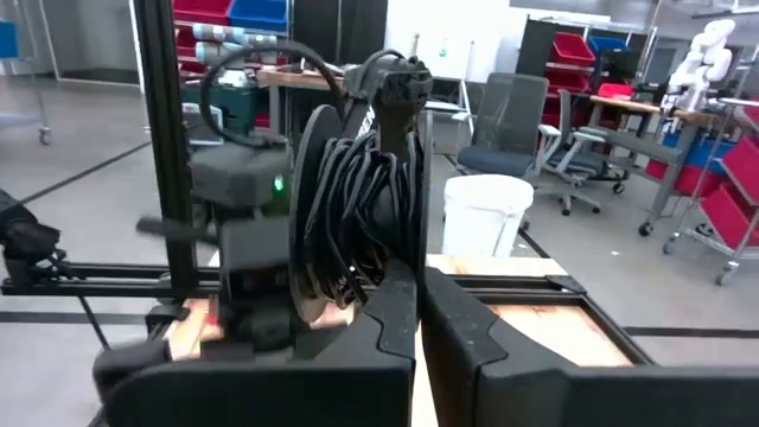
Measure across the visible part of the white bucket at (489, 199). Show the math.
Physical size ~ 38.4 cm
Edge pixels: (445, 213), (522, 217)
Size in the image = sqrt((522 - 445)**2 + (217 - 213)**2) = 77 px
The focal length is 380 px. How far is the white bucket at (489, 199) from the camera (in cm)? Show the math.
Distance = focal length * physical size / size in the image = 380 * 38.4 / 77 = 189.5 cm
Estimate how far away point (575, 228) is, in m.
3.132
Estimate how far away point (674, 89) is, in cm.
283.2
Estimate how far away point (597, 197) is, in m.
3.921
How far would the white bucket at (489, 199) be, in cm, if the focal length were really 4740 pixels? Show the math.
Distance = focal length * physical size / size in the image = 4740 * 38.4 / 77 = 2363.8 cm
